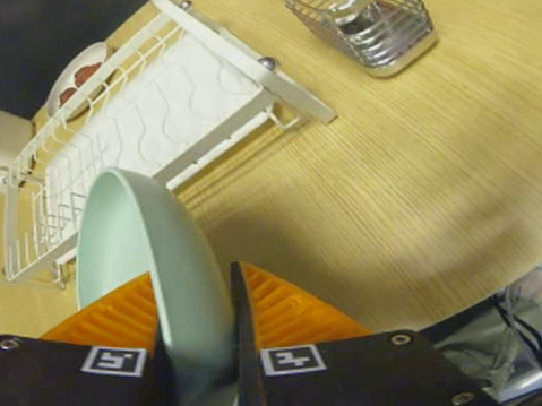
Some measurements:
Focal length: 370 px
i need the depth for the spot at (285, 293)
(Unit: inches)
5.0
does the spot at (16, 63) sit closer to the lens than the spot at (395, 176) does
No
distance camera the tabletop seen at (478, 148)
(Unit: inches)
8.6
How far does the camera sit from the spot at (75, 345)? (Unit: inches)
3.1
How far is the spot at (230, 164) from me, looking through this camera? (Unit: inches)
12.9
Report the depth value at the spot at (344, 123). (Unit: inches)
10.9
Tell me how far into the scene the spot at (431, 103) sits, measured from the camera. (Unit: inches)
9.6
